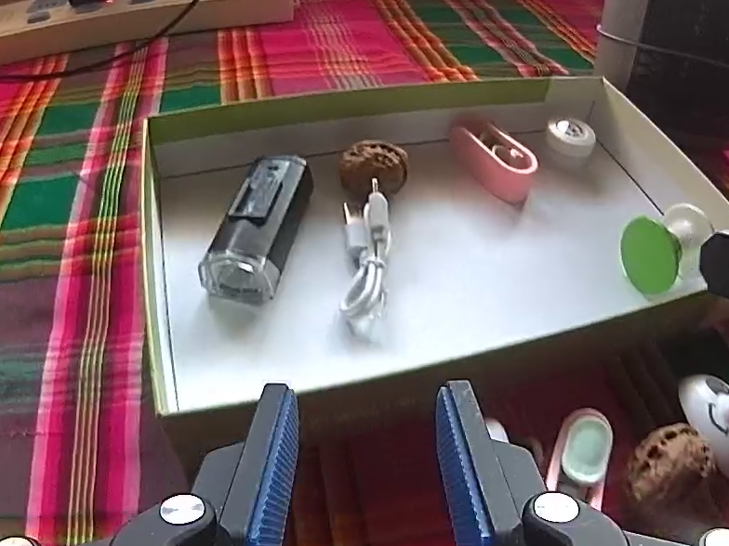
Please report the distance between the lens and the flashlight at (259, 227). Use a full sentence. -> The camera sees the flashlight at (259, 227) at a depth of 21 centimeters.
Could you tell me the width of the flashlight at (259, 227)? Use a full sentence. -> The flashlight at (259, 227) is roughly 3 centimeters across.
